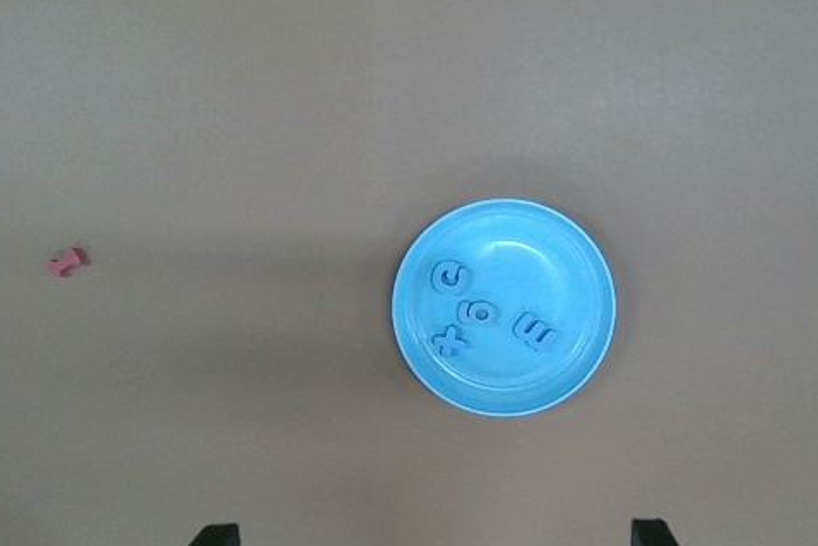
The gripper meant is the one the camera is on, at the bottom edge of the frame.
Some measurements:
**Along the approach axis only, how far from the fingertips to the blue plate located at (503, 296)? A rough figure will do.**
Looks like 0.45 metres.

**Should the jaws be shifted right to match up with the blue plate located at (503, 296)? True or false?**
True

